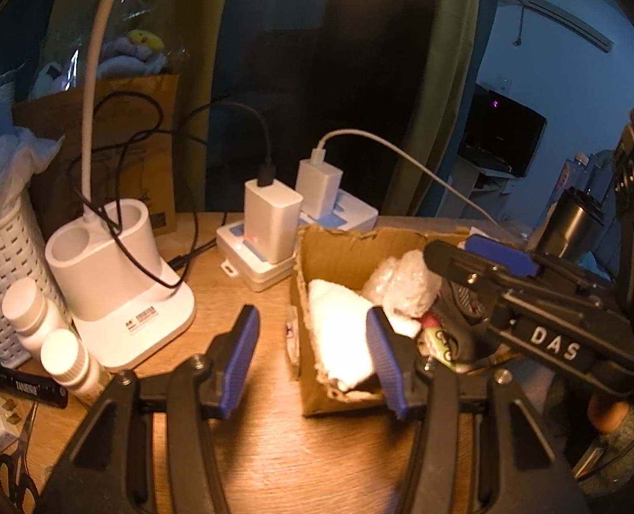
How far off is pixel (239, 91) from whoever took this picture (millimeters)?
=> 496 millimeters
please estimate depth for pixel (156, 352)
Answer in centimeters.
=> 15.7 centimeters
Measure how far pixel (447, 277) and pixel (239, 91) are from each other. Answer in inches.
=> 23.3 inches
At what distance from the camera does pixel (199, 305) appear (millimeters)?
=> 200 millimeters
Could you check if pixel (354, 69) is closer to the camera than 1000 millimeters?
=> yes
